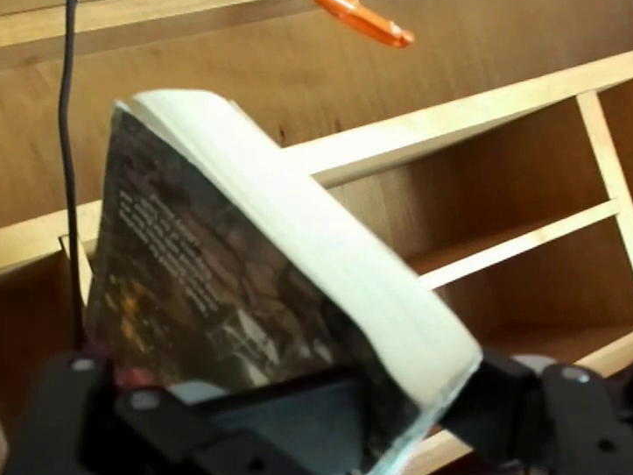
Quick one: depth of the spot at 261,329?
6.2 inches
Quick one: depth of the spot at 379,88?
21.5 inches
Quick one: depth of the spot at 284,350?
6.0 inches
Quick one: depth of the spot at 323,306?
5.7 inches
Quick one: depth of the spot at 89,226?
11.5 inches
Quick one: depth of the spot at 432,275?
14.7 inches
